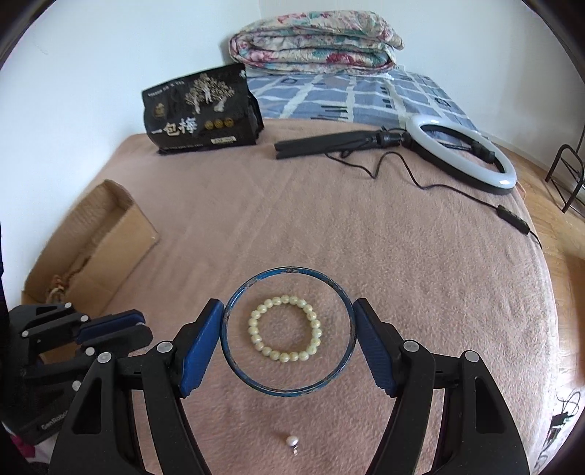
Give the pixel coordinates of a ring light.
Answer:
[461,150]

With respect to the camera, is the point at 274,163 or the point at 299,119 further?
the point at 299,119

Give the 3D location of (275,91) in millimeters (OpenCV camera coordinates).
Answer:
(-39, -466, 581)

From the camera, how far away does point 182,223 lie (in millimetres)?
265

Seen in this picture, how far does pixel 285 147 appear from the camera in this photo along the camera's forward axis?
318mm

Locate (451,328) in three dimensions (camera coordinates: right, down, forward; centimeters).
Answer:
(14.5, 7.6, 15.0)

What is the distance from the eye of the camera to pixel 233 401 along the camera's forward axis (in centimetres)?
14.1

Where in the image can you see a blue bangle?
(234, 296)

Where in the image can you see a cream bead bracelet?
(285, 329)

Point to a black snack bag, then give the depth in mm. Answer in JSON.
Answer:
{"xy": [199, 113], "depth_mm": 326}

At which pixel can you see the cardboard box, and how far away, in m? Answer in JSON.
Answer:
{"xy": [121, 234], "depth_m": 0.195}

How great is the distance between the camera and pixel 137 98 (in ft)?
1.552

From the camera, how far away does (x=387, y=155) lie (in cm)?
30.7

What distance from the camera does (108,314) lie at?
7.62 inches

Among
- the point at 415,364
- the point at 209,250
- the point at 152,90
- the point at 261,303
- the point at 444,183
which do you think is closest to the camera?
the point at 415,364

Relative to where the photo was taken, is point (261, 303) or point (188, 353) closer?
point (188, 353)

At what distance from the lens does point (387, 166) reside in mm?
291

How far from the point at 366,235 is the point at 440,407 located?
0.183 m

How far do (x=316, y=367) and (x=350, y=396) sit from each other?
0.037 metres

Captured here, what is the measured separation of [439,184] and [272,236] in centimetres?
24.2

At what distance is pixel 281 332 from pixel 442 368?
0.133 metres

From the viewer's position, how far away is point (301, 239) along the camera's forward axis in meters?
0.229
